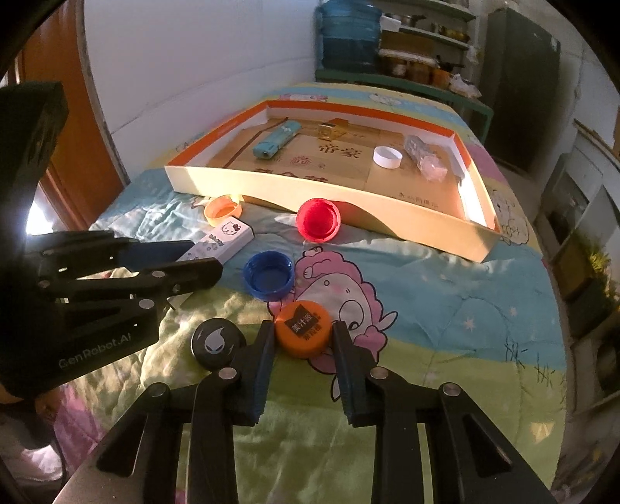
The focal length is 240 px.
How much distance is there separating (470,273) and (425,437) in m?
0.119

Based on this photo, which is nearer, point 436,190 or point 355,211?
point 355,211

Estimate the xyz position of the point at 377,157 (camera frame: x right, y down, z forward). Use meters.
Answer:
(0.073, -0.111, 0.219)

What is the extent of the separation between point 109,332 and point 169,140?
0.344 m

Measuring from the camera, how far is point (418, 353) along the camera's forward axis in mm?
117

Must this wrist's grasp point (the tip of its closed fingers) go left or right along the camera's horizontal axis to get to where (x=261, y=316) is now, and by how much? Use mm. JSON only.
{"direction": "left", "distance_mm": 26}

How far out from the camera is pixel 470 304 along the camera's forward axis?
0.436ft

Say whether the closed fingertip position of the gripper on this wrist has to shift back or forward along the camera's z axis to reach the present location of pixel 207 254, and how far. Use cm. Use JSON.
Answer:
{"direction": "forward", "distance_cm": 2.0}

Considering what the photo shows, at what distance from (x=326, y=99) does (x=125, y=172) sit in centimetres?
42.0

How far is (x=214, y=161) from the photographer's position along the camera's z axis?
245 millimetres

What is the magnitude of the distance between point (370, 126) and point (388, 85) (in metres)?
0.755

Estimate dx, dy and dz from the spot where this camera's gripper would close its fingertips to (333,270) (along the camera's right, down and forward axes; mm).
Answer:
(16, -33, 22)

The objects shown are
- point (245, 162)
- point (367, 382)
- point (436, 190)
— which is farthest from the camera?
point (245, 162)

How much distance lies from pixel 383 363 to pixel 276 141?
238 mm

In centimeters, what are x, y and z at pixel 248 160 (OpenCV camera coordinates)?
(-6.3, -11.4, 23.8)

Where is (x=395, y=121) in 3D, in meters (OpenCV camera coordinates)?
(0.127, -0.206, 0.279)

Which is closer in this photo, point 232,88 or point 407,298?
point 407,298

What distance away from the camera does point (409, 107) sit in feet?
1.394

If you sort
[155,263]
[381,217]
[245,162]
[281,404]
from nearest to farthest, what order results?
[281,404] → [155,263] → [381,217] → [245,162]

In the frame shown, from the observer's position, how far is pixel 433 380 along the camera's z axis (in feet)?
0.349

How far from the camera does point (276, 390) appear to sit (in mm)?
108

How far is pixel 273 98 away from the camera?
1.473ft

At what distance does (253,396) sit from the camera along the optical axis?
0.224 ft

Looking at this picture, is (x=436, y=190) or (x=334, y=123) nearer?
(x=436, y=190)

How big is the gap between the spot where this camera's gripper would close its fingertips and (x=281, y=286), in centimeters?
3.2

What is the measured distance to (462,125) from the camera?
0.388 metres
